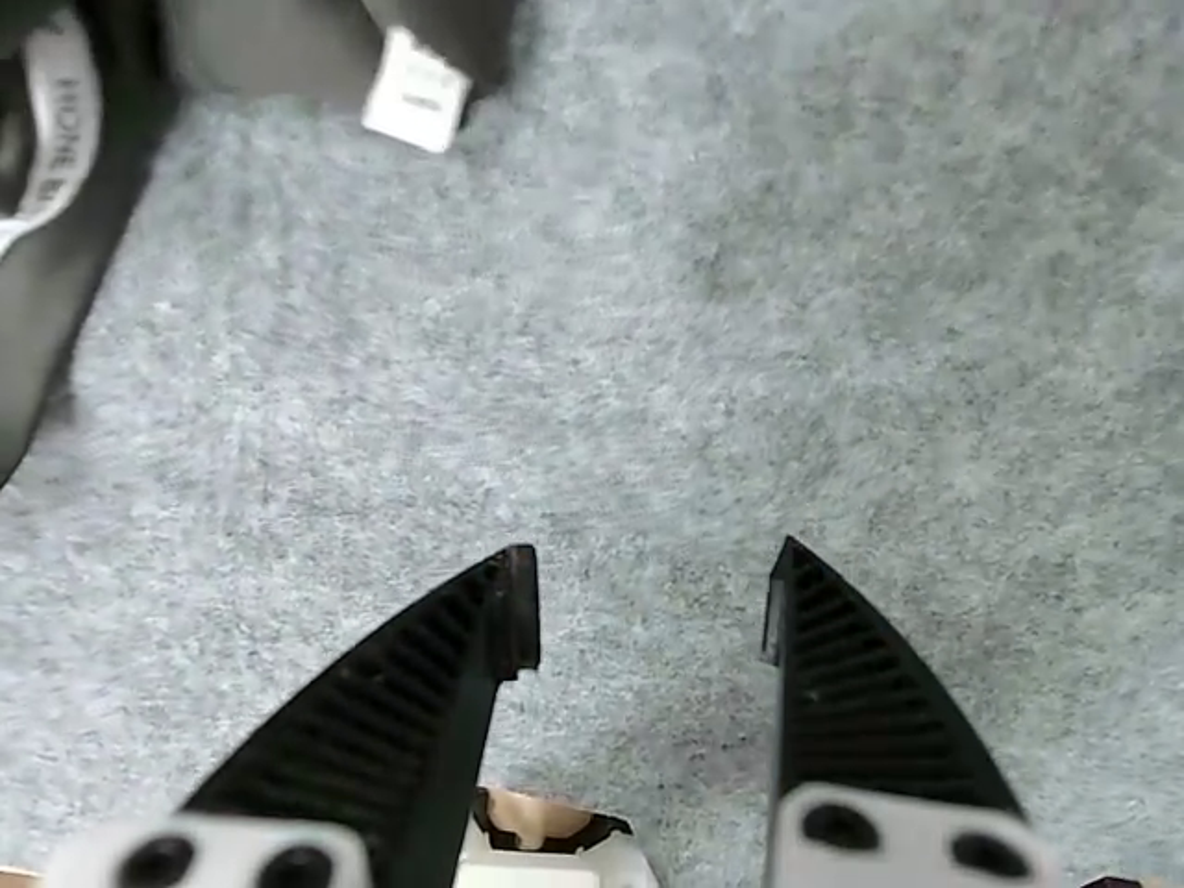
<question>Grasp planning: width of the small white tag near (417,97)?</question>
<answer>approx. 0.014 meters</answer>
